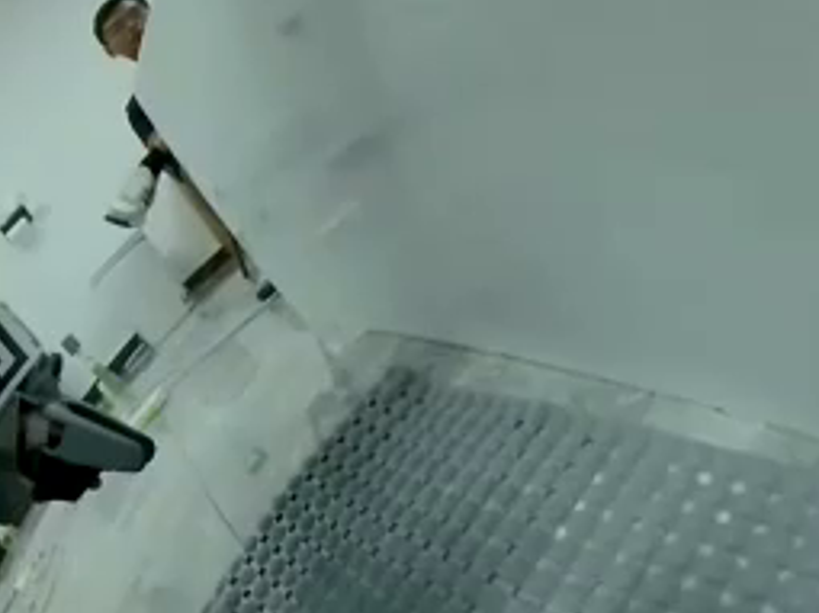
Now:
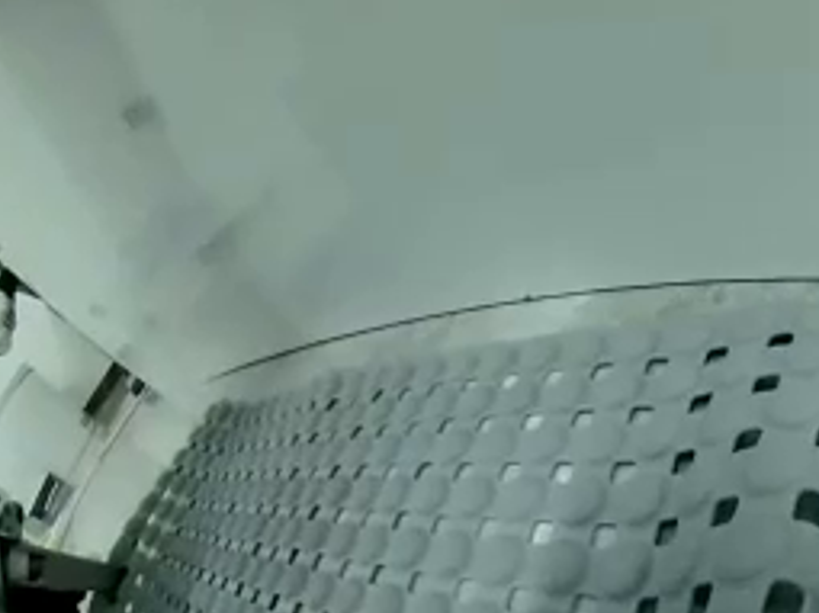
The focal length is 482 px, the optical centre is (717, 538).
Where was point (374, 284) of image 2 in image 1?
[597, 351]
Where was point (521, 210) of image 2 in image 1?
[746, 370]
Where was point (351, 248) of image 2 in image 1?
[592, 325]
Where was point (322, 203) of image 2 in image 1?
[584, 291]
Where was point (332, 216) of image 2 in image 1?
[588, 301]
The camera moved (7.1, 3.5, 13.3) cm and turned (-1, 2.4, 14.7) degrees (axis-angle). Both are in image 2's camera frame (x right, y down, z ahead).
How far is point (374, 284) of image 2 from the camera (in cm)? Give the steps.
Same point in image 1: (597, 351)
Lens distortion: too large to triangulate
Estimated depth ≈ 26.7 cm
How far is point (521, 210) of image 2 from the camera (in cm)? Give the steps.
Same point in image 1: (746, 370)
Lens distortion: too large to triangulate
Estimated depth ≈ 20.1 cm
